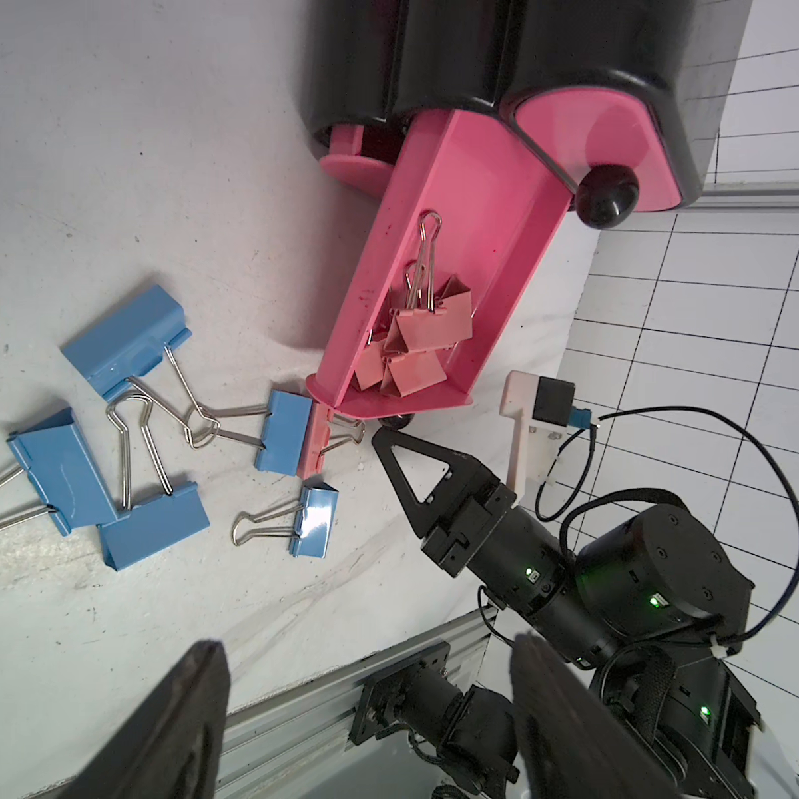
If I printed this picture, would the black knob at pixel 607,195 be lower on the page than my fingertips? No.
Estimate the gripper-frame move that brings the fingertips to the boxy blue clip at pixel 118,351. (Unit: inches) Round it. Left: 4in, then up: 1in, then forward: 5in.
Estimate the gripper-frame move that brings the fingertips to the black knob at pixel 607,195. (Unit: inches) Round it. Right: 5in, then up: 3in, then forward: 8in.
